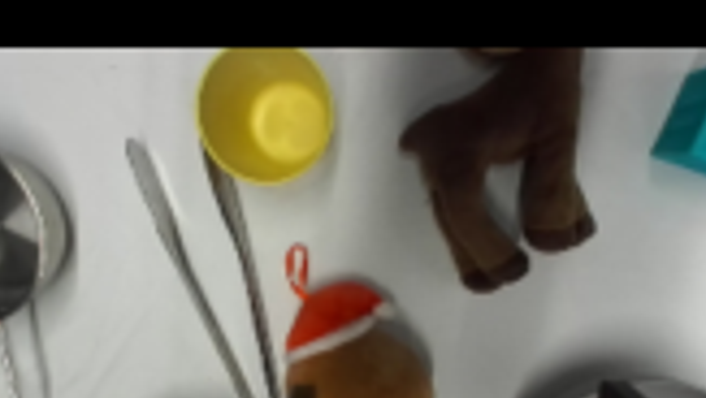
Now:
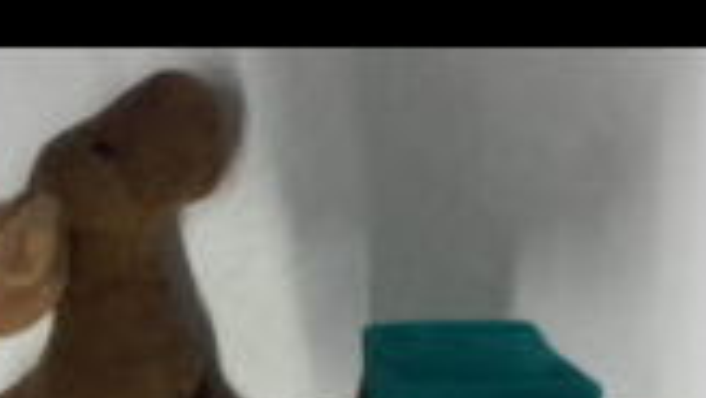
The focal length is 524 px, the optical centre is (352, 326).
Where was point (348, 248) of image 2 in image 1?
[671, 75]
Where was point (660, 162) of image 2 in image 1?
out of view
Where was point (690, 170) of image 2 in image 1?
out of view
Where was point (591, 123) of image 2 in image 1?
out of view
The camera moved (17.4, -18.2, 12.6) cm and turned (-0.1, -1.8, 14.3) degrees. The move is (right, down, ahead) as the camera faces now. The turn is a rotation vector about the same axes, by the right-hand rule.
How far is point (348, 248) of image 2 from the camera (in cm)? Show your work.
In image 1: (671, 75)
Lens distortion: small
Corrected for the turn = (671, 75) rotated by (0.1, 1.8, -14.3) degrees = (620, -5)
Shift in x = 620 - 348 = 272 px
Pixels from centre = 620 - 352 = 268 px
Depth = (focal length × move right - pixels from centre × move ahead) / shift = (524 × 17.4 - 268 × 12.6) / 272 = (9117.6 - 3376.8) / 272 = 5740.8 / 272 = 21.1 cm
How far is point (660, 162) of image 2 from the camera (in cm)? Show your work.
In image 1: out of view, so can't triangulate
Depth ≈ 19.8 cm
